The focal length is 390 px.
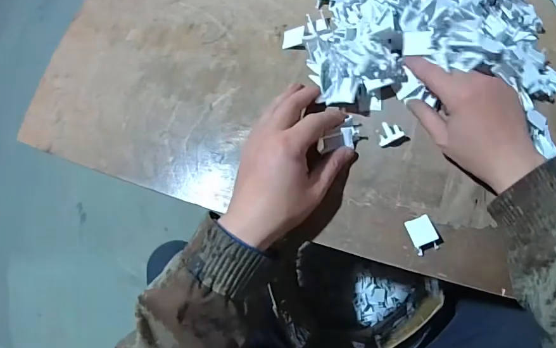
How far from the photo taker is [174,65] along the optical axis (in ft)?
1.555

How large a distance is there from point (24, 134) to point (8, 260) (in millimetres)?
1152

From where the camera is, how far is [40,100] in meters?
0.530

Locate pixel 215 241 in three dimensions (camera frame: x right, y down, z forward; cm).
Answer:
(-5.6, 5.9, 33.6)

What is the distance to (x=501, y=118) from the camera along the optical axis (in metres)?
0.288

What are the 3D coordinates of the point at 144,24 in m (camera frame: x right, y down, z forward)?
(-0.198, -0.218, 0.514)

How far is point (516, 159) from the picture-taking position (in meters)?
0.286

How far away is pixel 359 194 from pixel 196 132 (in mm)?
198

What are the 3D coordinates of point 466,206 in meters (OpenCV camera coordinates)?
(0.182, 0.030, 0.345)

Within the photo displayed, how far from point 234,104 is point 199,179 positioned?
3.66 inches

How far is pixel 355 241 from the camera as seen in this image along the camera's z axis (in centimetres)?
36.0

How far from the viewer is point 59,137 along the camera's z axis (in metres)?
0.496

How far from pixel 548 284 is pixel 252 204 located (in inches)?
10.55

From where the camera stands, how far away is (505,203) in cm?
28.6

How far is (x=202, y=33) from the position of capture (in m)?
0.479

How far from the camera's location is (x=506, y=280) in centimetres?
31.5
